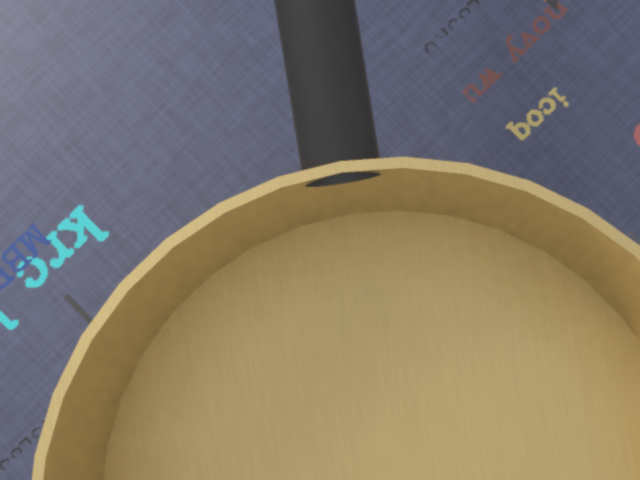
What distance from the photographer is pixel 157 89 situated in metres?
0.709

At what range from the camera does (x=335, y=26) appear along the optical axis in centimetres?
58.8

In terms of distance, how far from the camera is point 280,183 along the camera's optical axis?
0.591 m

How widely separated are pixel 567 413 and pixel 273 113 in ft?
0.445

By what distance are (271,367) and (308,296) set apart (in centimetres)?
2.6

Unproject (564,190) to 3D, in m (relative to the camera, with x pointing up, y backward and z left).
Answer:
(0.016, -0.704, -0.079)

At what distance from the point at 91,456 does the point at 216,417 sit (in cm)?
4.9

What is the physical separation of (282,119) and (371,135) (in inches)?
4.55

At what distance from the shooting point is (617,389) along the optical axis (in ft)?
2.281

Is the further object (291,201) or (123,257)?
(123,257)

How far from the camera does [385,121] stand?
0.707m

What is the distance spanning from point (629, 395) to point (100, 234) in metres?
0.178

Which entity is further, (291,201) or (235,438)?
(235,438)

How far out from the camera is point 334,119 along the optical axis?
59.0 cm

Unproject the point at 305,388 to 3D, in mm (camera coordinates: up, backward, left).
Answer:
(-48, -698, 5)

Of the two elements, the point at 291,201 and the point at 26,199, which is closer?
the point at 291,201

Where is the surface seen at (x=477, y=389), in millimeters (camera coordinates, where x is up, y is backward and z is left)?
(-48, -696, -50)

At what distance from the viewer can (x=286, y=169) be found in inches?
27.82

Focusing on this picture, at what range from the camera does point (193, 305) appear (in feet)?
2.298

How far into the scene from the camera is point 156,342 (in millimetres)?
700

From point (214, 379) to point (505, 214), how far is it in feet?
0.371
